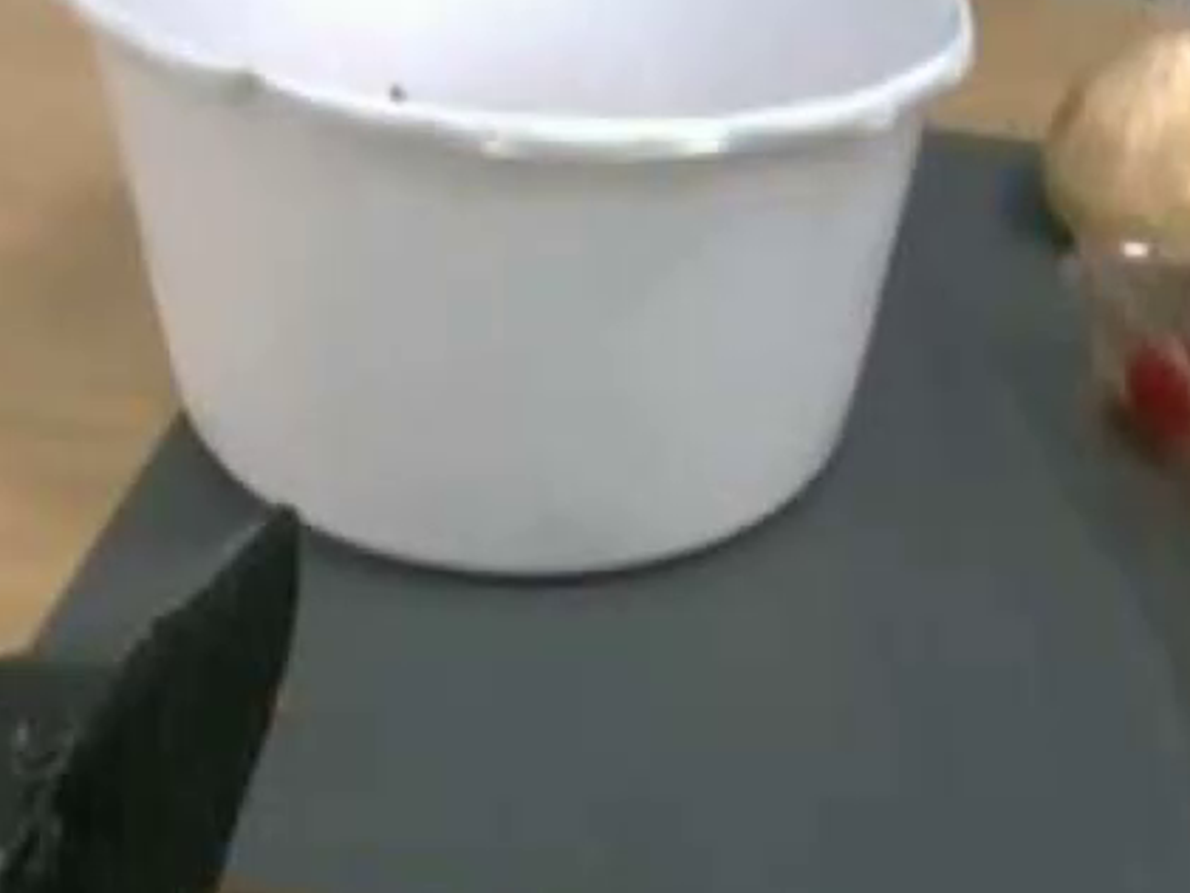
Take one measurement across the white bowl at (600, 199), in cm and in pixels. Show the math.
True size ≈ 17.6 cm
Edges: (134, 199), (903, 199)
Apparent size = 903 - 134 = 769 px
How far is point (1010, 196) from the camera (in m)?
0.540
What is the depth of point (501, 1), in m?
0.456
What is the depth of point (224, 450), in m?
0.337
